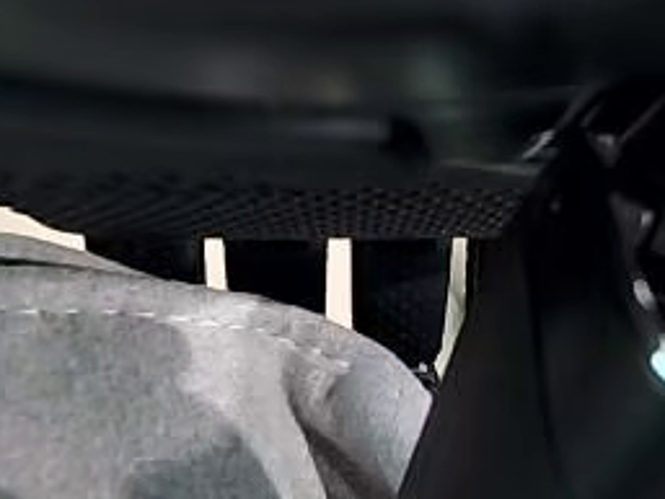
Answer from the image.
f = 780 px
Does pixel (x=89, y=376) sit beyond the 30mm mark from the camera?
yes
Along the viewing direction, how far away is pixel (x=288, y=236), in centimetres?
8.2cm
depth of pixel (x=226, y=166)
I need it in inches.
2.8in
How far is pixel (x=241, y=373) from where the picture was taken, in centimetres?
9.0cm
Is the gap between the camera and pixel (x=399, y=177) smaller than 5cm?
no
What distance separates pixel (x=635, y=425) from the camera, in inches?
2.2in
